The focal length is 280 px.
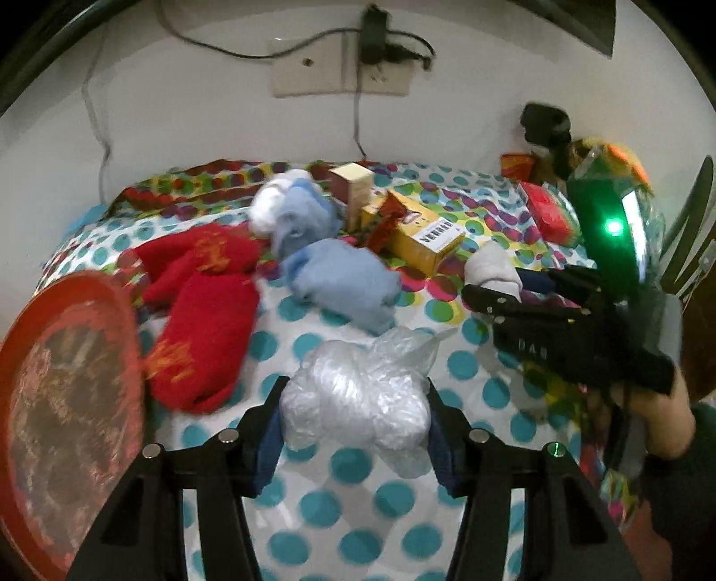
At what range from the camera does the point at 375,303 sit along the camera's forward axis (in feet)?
0.560

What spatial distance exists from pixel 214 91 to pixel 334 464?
1.281ft

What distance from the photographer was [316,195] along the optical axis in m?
0.220

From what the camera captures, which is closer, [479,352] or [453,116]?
[479,352]

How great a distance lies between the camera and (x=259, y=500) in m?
0.124

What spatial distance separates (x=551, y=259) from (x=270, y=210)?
0.285m

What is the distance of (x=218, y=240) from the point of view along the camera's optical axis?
0.185 metres

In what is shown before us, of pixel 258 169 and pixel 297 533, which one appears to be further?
pixel 258 169

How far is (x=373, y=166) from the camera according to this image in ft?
1.119

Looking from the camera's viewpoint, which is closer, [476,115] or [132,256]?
[132,256]

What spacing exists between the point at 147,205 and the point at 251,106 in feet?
0.659

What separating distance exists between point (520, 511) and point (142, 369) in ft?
0.836

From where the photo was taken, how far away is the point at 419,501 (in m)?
0.128

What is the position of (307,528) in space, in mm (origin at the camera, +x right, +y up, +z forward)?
(-26, -123, 116)

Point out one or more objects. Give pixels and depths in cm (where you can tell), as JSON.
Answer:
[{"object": "crumpled clear plastic bag", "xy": [358, 397]}, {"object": "red plate", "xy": [67, 402]}, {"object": "sock", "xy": [492, 268], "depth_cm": 19.8}, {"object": "dotted tablecloth", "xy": [340, 505], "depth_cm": 12.6}]

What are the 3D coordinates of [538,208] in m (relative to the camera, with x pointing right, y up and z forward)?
(0.238, 0.130, 0.278)

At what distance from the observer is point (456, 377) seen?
0.579ft

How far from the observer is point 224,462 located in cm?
6.0
